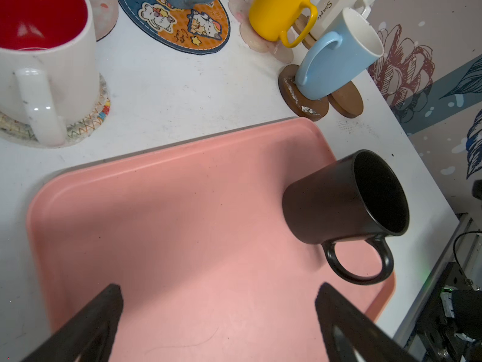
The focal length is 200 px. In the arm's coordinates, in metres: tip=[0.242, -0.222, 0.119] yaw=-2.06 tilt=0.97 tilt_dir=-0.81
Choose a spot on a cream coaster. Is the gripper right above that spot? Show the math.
Cream coaster: at (85, 124)
Going straight down, the gripper lands at: (168, 284)
Offset right in the picture ~ -0.093 m
Offset up in the picture ~ 0.130 m
Picture right, in the arm's axes = (cos(yaw), sin(yaw)) = (cos(-2.06), sin(-2.06)) = (-0.470, -0.883)
Picture up, in the arm's axes = (-sin(yaw), cos(yaw)) = (0.883, -0.470)
Move = offset right * picture right + offset up * picture up = -0.093 * (-0.470, -0.883) + 0.130 * (0.883, -0.470) = (0.159, 0.021) m
New position = tip + move = (0.242, -0.222) + (0.159, 0.021) = (0.401, -0.201) m
Distance to move = sqrt(0.159**2 + 0.021**2) = 0.160 m
Lined up (within 0.02 m)? 0.160 >= 0.02, so no
